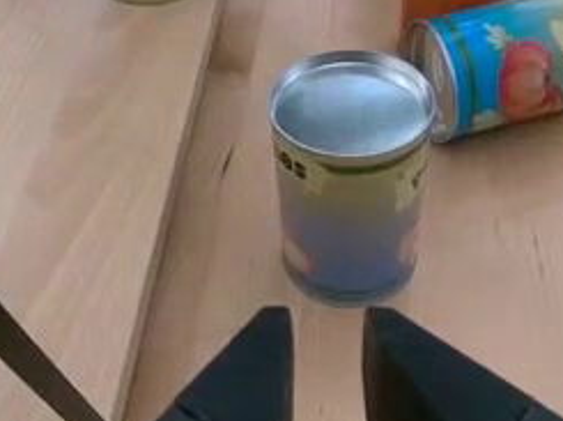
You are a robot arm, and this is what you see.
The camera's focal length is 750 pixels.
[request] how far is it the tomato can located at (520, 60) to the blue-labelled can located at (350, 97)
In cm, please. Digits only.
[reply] 12.4
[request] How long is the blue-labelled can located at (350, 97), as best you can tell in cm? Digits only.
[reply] 11.6
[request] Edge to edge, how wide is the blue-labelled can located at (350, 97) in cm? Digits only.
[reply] 5.8
